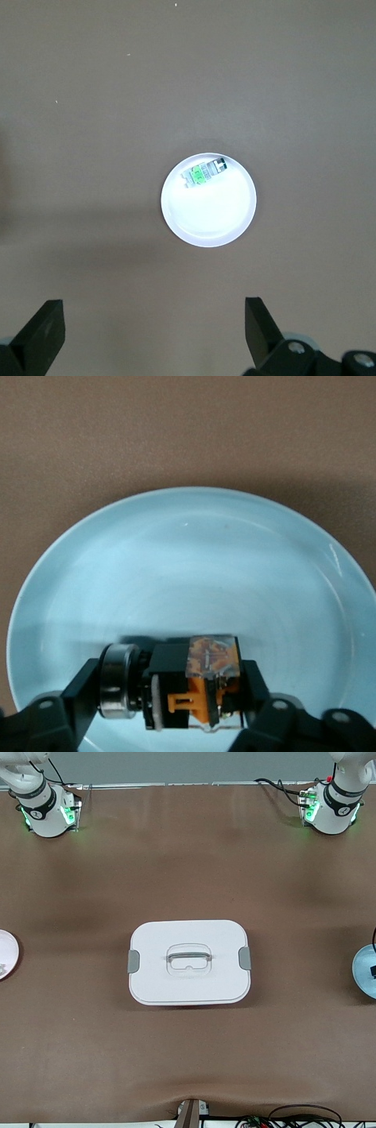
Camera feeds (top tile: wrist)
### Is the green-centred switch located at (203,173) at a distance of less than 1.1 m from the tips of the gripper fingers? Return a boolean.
True

